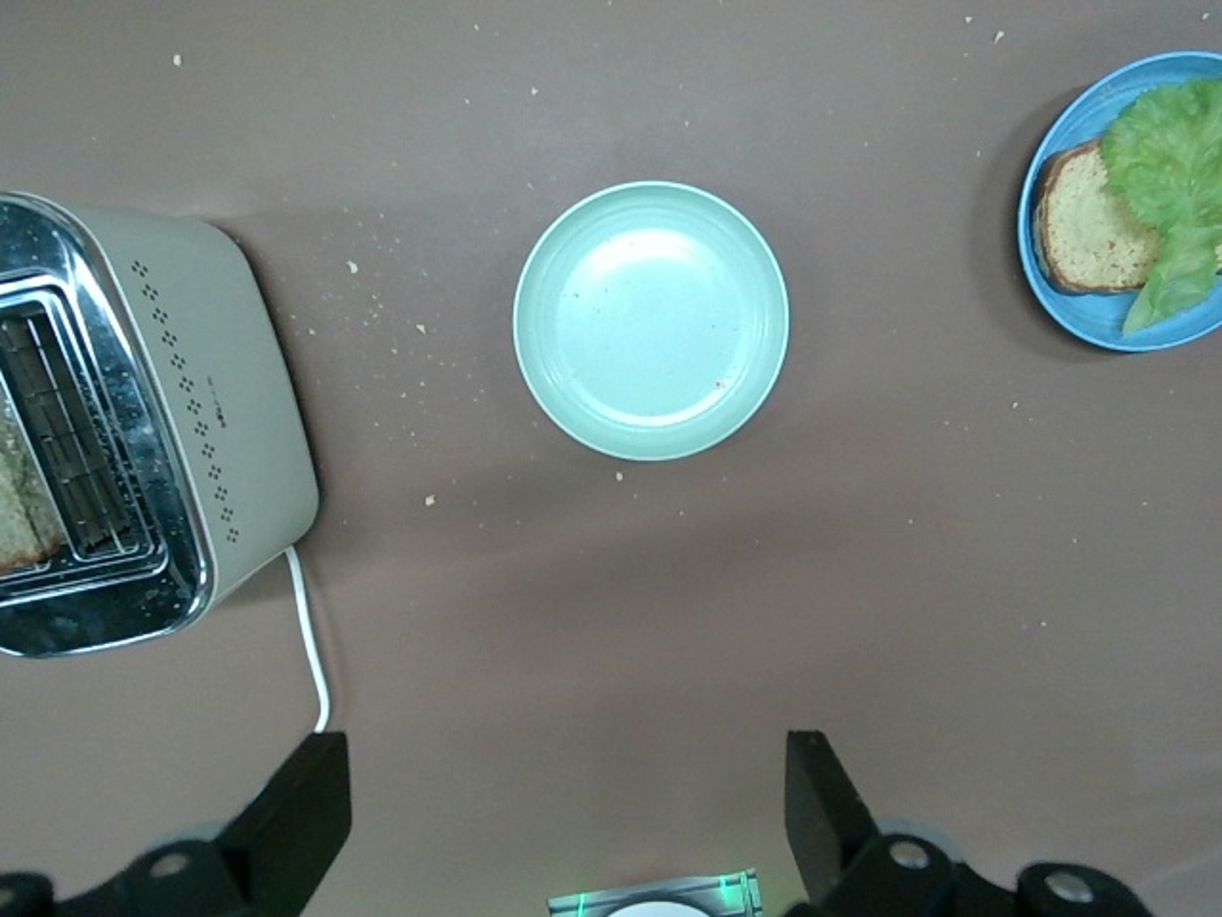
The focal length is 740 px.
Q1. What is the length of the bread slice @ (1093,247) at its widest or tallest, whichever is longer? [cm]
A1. 10.7 centimeters

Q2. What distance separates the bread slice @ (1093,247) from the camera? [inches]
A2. 20.7 inches

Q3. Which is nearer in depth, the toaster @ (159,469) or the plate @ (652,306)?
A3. the toaster

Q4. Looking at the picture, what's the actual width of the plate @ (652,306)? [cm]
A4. 19.8 centimeters

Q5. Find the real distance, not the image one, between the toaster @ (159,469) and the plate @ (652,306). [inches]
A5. 13.1 inches

